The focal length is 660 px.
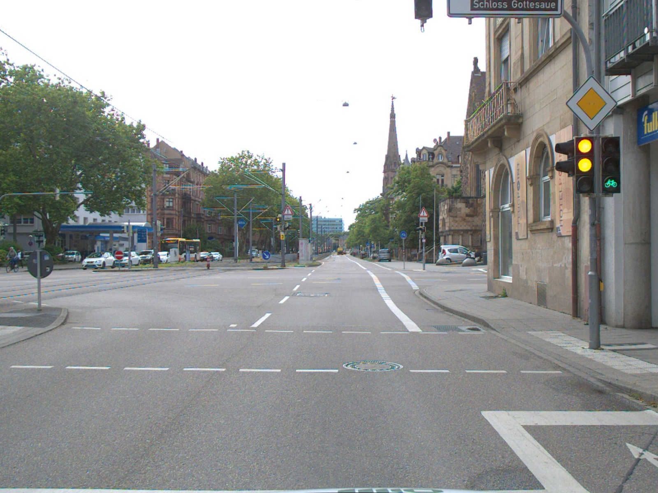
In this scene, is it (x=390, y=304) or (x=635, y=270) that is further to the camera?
(x=390, y=304)

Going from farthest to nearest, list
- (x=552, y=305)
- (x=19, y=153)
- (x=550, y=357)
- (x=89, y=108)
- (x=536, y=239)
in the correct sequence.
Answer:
1. (x=89, y=108)
2. (x=19, y=153)
3. (x=536, y=239)
4. (x=552, y=305)
5. (x=550, y=357)

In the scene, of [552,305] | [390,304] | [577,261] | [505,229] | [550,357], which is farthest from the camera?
[505,229]

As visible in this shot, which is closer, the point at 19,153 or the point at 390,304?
the point at 390,304

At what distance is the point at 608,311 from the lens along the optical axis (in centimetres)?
1245

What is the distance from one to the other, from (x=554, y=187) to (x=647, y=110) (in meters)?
3.58

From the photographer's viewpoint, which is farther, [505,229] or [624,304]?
[505,229]

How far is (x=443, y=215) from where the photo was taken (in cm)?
7476

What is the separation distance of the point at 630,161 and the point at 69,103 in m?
67.6

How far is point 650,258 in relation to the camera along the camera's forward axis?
11.9m

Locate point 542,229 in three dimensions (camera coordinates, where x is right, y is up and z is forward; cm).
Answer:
(515, 39, 1580)

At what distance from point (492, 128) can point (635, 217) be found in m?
7.46

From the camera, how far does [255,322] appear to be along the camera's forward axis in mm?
13606

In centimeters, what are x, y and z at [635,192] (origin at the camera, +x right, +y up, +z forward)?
(561, 94, 1192)

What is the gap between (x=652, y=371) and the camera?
7.92m

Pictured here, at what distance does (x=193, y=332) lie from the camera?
11.7 metres

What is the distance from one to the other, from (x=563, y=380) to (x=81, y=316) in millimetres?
10654

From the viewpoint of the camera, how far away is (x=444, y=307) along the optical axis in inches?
728

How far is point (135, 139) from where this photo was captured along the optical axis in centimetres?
8021

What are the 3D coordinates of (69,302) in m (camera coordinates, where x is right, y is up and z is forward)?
(-6.88, -1.43, 17.94)

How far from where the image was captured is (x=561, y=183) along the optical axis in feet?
47.0

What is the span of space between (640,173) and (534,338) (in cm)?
363

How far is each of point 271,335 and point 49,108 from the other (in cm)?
6215
